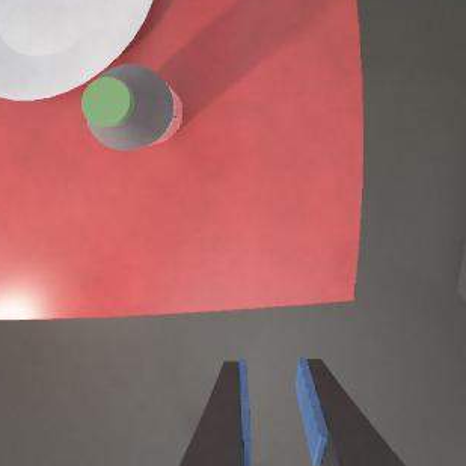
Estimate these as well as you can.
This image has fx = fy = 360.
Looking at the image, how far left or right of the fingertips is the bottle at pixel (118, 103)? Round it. About 8 cm to the left.
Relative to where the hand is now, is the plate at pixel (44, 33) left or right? Hmm, left.
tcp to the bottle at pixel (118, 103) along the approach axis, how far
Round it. Estimated 12 cm.
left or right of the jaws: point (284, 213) For point (284, 213), it's right.
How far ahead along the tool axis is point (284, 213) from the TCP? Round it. 32 cm forward.
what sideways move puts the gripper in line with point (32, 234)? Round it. I'd say 26 cm to the left.
